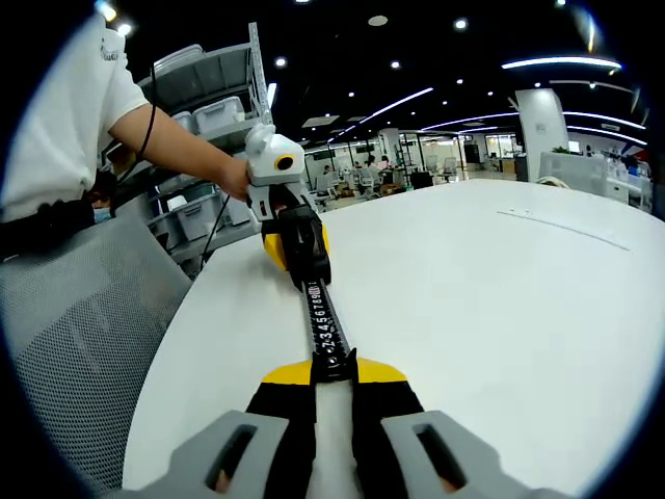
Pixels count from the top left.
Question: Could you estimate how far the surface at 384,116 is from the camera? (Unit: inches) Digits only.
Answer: 197.3

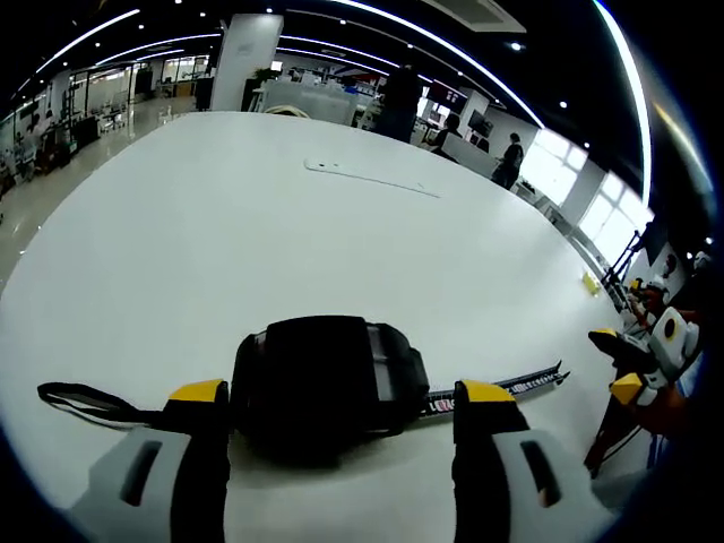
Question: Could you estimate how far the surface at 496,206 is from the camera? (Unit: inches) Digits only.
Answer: 27.2

